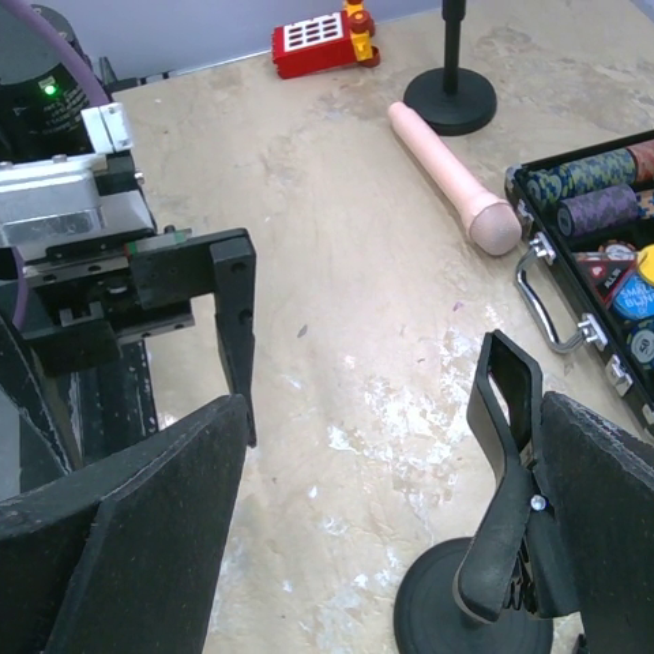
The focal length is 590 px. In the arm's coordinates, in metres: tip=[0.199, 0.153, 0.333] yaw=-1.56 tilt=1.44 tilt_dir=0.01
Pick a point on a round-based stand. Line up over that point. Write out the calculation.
Round-based stand: at (427, 605)
Where the gripper would land: (412, 644)
Offset right in the picture ~ 0.011 m
Offset up in the picture ~ 0.023 m
Picture right, in the arm's axes = (cos(yaw), sin(yaw)) = (cos(-1.56), sin(-1.56)) = (0.011, -1.000)
Picture up, in the arm's axes = (-sin(yaw), cos(yaw)) = (1.000, 0.011)
Move = offset right * picture right + offset up * picture up = 0.011 * (0.011, -1.000) + 0.023 * (1.000, 0.011) = (0.023, -0.011) m
Target = tip + move = (0.199, 0.153) + (0.023, -0.011) = (0.222, 0.142) m
Length of the move = sqrt(0.023**2 + (-0.011)**2) = 0.025 m
Lined up before the move (within 0.02 m)? 0.025 >= 0.02, so no
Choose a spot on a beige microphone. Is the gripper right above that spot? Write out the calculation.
Beige microphone: at (488, 217)
Where the gripper would land: (412, 644)
Offset right in the picture ~ 0.079 m
Offset up in the picture ~ 0.344 m
Picture right, in the arm's axes = (cos(yaw), sin(yaw)) = (cos(-1.56), sin(-1.56)) = (0.011, -1.000)
Picture up, in the arm's axes = (-sin(yaw), cos(yaw)) = (1.000, 0.011)
Move = offset right * picture right + offset up * picture up = 0.079 * (0.011, -1.000) + 0.344 * (1.000, 0.011) = (0.345, -0.075) m
Target = tip + move = (0.199, 0.153) + (0.345, -0.075) = (0.544, 0.078) m
Length of the move = sqrt(0.345**2 + (-0.075)**2) = 0.353 m
Lined up (within 0.02 m)? 0.353 >= 0.02, so no
